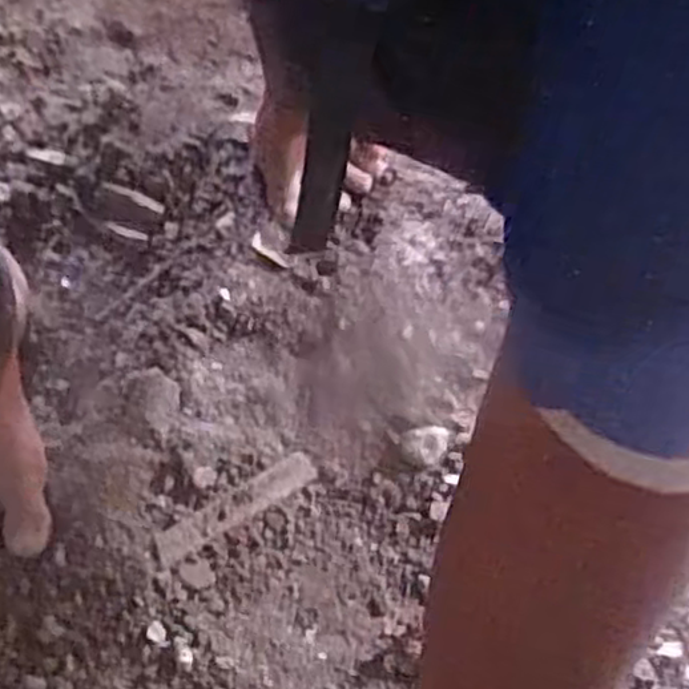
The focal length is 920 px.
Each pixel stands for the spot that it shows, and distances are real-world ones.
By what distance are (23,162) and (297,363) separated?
0.26 m

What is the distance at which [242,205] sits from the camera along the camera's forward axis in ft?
2.32

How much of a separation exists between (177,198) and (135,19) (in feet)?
0.53

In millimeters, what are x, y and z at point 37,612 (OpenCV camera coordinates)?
(-198, 172, 552)

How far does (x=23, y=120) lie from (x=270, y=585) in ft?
1.36

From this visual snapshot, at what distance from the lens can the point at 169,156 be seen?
720mm

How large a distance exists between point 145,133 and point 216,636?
0.39 m

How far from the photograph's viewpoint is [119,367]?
0.64 m

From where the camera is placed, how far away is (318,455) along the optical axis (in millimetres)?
628

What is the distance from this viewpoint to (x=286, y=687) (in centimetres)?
55.0

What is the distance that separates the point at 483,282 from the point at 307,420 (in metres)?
0.17

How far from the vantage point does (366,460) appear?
0.63 m

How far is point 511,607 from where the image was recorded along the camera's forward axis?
329mm

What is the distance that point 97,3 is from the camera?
2.517ft

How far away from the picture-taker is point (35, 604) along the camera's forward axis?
554mm

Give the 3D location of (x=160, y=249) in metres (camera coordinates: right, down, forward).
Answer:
(-0.140, -0.068, 0.692)

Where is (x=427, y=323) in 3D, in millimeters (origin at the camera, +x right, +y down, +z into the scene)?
(56, -10, 679)
